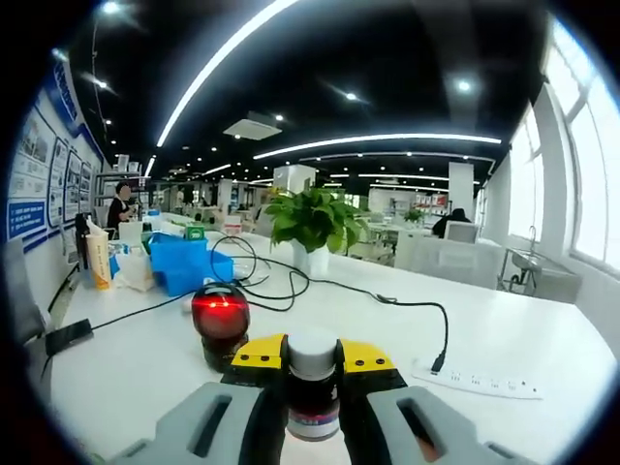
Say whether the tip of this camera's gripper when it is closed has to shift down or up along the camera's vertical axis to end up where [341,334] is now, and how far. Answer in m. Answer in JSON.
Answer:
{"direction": "down", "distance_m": 0.144}

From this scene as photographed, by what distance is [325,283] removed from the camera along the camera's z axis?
0.673 meters

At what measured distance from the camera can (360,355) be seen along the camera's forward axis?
0.079 meters

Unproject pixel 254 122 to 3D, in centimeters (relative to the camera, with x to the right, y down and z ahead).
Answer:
(-119.4, -217.0, 322.9)

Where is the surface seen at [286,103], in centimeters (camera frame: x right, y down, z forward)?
(-54.7, -231.2, 289.3)

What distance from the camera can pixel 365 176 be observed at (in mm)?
5005

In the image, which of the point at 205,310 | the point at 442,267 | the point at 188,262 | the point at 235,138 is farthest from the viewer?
the point at 235,138

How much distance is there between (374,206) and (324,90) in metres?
3.047

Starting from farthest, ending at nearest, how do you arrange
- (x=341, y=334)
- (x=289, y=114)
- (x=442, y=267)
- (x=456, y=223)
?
(x=289, y=114)
(x=456, y=223)
(x=442, y=267)
(x=341, y=334)

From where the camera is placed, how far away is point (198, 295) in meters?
0.242

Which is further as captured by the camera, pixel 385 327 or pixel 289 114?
pixel 289 114

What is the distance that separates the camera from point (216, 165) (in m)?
5.062

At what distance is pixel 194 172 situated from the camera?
16.547ft

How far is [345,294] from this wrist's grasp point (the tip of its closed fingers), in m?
0.476

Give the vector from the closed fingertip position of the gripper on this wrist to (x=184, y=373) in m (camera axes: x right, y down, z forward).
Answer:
(-0.221, 0.155, 0.088)

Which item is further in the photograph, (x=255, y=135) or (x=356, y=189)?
(x=356, y=189)

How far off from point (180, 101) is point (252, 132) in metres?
1.756

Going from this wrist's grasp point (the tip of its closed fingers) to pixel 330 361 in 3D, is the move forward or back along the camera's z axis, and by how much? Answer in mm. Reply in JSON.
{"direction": "back", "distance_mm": 37}

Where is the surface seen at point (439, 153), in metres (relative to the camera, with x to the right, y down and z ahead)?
(2.806, -1.985, 3.846)

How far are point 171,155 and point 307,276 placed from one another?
20.842 feet

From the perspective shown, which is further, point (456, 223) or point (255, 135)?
point (255, 135)

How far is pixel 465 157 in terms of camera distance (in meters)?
3.620

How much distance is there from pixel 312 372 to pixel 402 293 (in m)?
0.590

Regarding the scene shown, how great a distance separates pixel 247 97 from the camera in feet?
8.713

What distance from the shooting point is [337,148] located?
4622 millimetres

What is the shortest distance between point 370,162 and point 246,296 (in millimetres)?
5003

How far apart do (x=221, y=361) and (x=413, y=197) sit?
17.251 ft
